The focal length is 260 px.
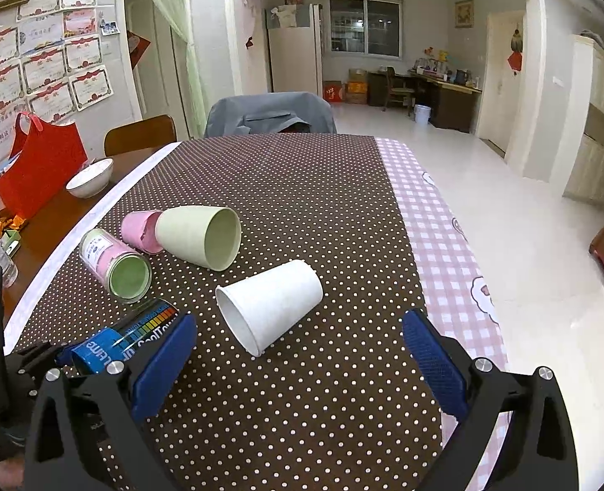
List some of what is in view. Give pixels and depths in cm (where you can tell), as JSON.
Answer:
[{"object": "white paper cup", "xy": [273, 304], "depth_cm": 21.5}, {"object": "covered chair", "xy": [271, 116], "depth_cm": 88.6}, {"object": "white bowl", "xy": [92, 176]}]

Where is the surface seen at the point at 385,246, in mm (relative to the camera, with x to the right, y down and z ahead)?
(113, 1, 336)

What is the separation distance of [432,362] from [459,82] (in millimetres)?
4247

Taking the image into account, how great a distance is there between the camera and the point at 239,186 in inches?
18.87

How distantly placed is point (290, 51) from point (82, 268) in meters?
3.733

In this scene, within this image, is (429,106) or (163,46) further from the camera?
(429,106)

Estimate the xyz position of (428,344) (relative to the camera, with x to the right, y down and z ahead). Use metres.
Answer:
(0.050, 0.039, 0.088)

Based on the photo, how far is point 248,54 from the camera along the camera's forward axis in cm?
209.7

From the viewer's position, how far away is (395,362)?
0.219m

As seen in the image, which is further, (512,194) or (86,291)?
(512,194)

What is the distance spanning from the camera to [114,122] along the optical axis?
3.483 feet

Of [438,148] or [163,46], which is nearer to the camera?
[163,46]

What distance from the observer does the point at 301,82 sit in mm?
3178

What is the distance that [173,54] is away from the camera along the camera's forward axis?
1.608 meters

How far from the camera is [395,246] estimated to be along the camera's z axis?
33.6 centimetres

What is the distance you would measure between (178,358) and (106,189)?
0.700 metres

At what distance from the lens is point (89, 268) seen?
26.9 centimetres
